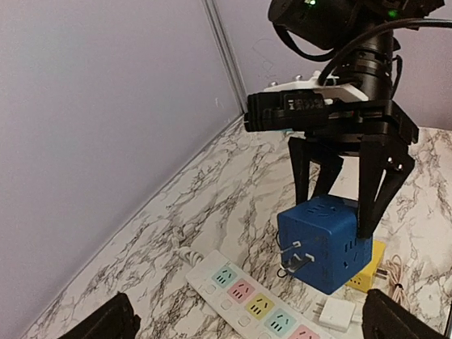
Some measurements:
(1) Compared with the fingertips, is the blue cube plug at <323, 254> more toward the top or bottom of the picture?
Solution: top
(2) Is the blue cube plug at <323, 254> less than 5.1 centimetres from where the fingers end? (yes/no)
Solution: no
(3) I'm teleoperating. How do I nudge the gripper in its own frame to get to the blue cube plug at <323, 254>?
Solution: right 5.6 centimetres, down 4.7 centimetres, forward 8.2 centimetres
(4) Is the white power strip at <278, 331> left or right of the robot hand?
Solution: right
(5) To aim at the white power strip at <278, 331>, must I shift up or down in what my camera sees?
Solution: down
